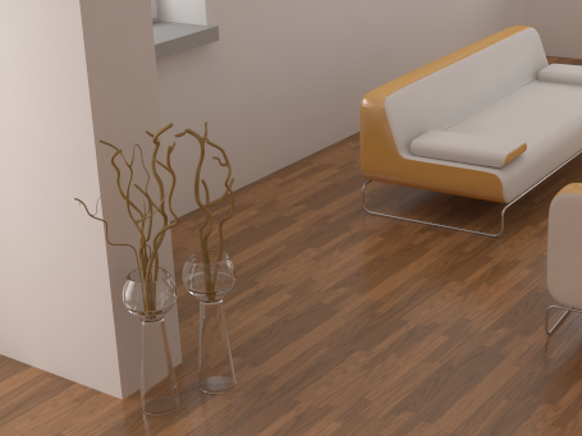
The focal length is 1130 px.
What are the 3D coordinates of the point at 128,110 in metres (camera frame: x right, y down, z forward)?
(-0.59, -0.39, 4.11)

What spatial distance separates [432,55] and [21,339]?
4.47 metres

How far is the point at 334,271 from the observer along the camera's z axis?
17.8 ft

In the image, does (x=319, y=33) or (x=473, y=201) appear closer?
(x=473, y=201)

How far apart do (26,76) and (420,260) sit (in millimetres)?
2236

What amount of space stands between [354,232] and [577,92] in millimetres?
1886

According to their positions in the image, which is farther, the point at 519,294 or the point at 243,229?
the point at 243,229

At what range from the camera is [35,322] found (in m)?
4.55

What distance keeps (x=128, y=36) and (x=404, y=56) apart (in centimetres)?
410

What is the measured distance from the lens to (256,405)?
169 inches

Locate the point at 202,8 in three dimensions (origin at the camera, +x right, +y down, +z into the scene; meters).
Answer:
(-0.48, -1.13, 6.08)

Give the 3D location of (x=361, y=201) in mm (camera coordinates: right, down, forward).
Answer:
(389, -93, 6303)

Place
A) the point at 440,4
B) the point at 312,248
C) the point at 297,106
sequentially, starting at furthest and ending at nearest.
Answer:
the point at 440,4 > the point at 297,106 > the point at 312,248

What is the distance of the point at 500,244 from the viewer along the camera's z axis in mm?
5635

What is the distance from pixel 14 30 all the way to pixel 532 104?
3.53 metres

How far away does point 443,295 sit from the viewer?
511cm

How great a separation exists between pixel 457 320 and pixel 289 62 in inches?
96.5

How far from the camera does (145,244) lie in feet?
13.4

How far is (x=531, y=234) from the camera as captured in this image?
5741 mm

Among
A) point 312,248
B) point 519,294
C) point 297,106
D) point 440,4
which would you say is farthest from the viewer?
point 440,4

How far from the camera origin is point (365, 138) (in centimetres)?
596

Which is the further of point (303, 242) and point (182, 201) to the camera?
point (182, 201)

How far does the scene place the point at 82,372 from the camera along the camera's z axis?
446cm
